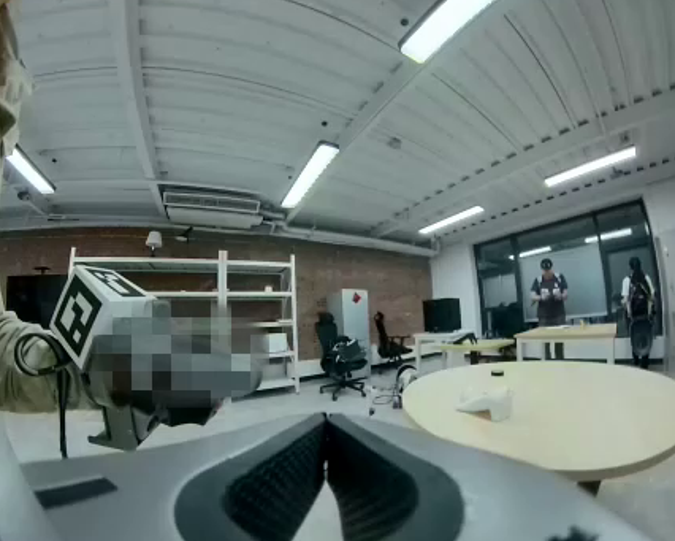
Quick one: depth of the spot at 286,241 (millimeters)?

Close to 4348 mm.

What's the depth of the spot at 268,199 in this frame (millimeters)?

3708 mm or so.

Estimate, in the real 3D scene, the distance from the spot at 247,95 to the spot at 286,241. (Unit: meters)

Around 2.725 m, point to point.

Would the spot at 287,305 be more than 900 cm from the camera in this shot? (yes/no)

No.

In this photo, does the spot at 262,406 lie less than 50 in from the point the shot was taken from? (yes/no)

No.

